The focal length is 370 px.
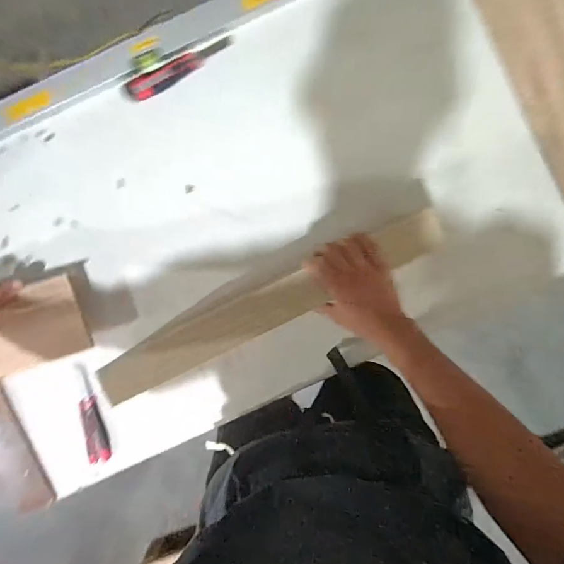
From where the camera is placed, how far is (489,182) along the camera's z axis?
693mm

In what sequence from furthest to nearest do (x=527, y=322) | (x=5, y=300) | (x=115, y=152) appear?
(x=527, y=322), (x=115, y=152), (x=5, y=300)

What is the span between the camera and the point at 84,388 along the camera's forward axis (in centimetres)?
70.0

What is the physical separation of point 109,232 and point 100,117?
20.7cm

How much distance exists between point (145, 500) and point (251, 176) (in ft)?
5.668

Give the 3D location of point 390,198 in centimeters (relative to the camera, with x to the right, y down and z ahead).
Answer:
(22.8, -17.7, 77.4)

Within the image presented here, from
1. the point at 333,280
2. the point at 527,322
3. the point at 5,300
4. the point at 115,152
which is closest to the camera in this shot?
the point at 333,280

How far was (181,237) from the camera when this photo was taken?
27.78 inches

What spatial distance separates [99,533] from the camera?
5.583 ft

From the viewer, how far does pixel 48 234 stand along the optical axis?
26.98 inches

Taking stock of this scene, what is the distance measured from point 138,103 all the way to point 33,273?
367 millimetres

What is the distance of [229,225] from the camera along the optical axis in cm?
73.5

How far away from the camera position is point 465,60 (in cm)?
66.3

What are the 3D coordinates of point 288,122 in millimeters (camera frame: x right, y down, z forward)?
(13, -328, 752)

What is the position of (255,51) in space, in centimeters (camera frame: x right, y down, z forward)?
(-5.0, -43.5, 68.9)

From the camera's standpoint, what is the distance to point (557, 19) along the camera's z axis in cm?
59.0

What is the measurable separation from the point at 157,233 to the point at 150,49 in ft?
1.049

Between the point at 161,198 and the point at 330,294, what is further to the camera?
the point at 161,198

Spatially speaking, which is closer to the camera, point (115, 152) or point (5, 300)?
point (5, 300)

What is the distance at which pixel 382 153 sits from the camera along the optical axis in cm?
76.8

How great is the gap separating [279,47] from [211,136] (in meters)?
0.214

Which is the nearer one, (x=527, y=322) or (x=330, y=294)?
(x=330, y=294)

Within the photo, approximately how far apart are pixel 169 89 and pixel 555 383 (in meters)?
1.916
